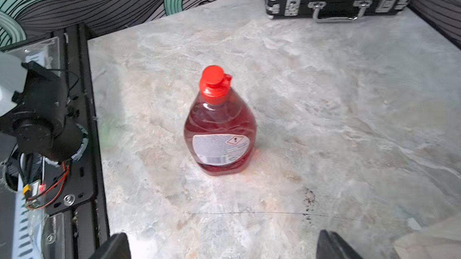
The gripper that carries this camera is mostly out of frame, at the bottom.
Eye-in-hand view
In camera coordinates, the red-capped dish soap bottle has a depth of 254 mm.
